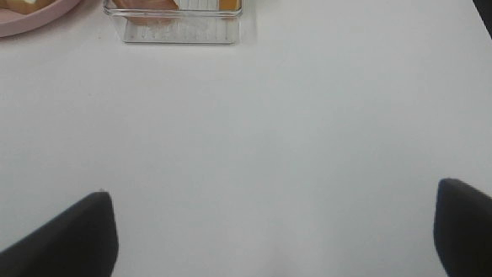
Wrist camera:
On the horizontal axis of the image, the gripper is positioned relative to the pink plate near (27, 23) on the right.
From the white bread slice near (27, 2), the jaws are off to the right as seen in the photo.
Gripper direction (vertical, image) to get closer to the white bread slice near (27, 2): up.
